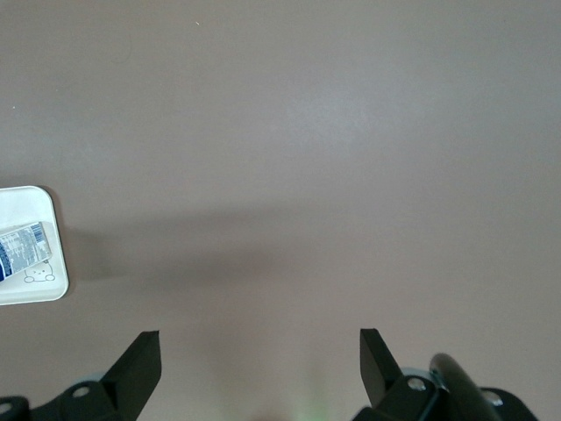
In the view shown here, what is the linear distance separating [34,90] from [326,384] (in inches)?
30.29

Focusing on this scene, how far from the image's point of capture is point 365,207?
612 mm

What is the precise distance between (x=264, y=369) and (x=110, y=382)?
24.14 inches

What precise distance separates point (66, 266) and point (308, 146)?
0.509 meters

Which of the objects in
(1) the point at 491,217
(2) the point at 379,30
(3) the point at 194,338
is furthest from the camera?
(3) the point at 194,338

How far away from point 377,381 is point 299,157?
0.502 meters

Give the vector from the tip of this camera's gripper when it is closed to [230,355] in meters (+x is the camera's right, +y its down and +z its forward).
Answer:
(-0.091, 0.224, 0.503)

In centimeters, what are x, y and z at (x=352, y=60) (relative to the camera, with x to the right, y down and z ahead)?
(11.9, -25.7, 57.1)

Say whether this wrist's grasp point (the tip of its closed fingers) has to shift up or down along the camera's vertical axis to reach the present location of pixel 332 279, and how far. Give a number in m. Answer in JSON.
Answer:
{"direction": "down", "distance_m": 0.067}

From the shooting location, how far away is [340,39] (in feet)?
1.855

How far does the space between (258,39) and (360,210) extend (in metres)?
0.342

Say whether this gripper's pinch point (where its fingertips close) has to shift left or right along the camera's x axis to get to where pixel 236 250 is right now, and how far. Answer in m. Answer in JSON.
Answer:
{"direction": "left", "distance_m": 0.075}

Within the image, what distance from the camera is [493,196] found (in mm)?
603

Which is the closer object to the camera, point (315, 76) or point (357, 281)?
point (315, 76)

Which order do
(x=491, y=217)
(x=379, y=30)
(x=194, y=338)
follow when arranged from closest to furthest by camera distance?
1. (x=379, y=30)
2. (x=491, y=217)
3. (x=194, y=338)

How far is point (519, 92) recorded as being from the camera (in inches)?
22.54

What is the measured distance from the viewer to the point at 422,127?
58.6 cm

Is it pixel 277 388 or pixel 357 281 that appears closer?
pixel 357 281

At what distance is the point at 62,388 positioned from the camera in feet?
2.261

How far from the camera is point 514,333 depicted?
645 millimetres

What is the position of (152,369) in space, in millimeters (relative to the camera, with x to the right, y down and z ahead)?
(-54, 65, 140)

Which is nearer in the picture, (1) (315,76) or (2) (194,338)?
(1) (315,76)

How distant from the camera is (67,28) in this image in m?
0.573

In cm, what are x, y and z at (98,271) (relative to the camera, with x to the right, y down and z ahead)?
(-35.1, 11.4, 64.4)

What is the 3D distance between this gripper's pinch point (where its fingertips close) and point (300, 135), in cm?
47.3

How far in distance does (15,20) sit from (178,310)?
57.8 centimetres

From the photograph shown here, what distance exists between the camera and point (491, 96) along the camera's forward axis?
575 mm
